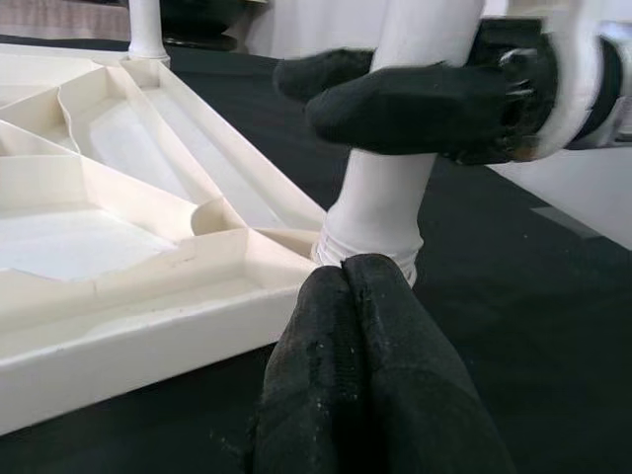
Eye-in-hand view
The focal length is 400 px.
Prompt: Say whether pixel (x=336, y=271) sits closer to the lens than pixel (x=161, y=101) does. Answer yes or no.
Response: yes

Prompt: Where along the depth axis is pixel (x=48, y=442), counting from the camera?
Response: 6.1 inches

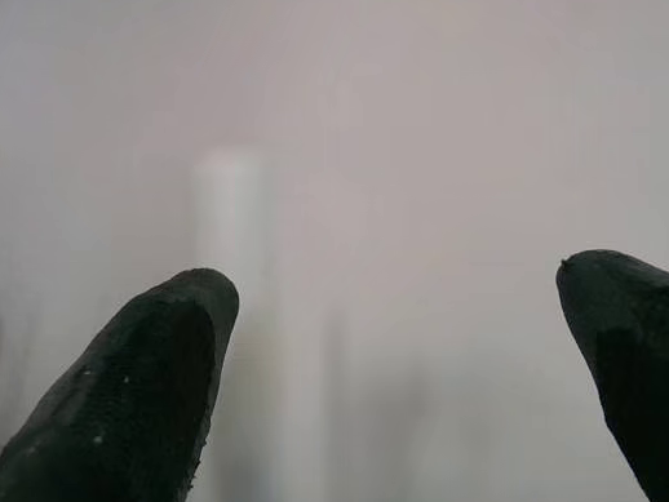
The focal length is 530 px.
Prompt: Say whether pixel (x=586, y=279) sits closer to the lens than pixel (x=151, y=454) does. Answer yes or no.
Response: no

Prompt: Where along the depth axis is pixel (x=209, y=309), counting from the camera?
Response: 3.3 inches

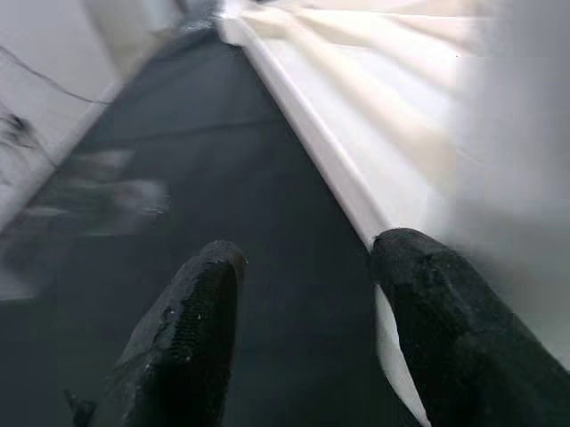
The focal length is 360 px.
Prompt: Where along the depth axis is pixel (x=522, y=150), counting from the camera?
Response: 2.5 inches

